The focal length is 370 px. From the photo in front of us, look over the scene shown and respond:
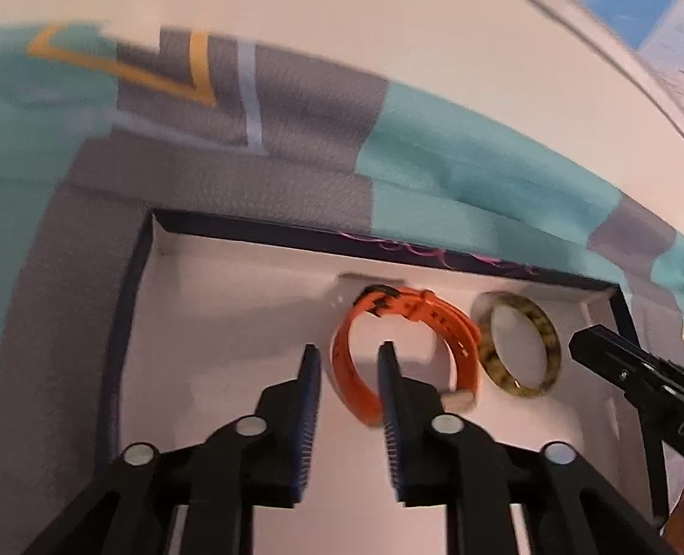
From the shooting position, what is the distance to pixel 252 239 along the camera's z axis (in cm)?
15.0

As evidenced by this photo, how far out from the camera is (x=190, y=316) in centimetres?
14.3

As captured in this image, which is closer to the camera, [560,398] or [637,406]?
[637,406]

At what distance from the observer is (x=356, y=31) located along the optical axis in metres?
0.184

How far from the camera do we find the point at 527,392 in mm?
175

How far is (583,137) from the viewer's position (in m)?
0.242

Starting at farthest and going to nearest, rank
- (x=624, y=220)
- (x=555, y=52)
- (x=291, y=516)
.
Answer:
(x=624, y=220)
(x=555, y=52)
(x=291, y=516)

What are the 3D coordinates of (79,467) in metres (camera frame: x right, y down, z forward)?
(-0.096, 0.071, 0.098)

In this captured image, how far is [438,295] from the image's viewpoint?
18.5 cm

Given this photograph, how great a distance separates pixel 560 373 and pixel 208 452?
20.8 cm

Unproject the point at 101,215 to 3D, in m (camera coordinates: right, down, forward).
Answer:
(-0.113, -0.028, 0.147)

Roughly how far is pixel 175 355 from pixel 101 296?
0.041 metres

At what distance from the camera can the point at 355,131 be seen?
8.77 inches

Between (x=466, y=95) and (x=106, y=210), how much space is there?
8.99 inches

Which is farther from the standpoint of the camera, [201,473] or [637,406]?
[637,406]

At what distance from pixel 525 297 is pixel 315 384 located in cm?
15.3

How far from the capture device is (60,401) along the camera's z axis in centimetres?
10.6

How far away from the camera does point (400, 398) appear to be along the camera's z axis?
3.73 inches

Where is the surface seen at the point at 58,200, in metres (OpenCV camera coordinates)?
(-0.139, -0.036, 0.141)

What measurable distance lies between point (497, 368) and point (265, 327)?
116mm

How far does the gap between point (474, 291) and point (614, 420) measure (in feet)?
0.497

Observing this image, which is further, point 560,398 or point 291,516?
point 560,398

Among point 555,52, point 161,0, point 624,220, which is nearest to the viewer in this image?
point 161,0
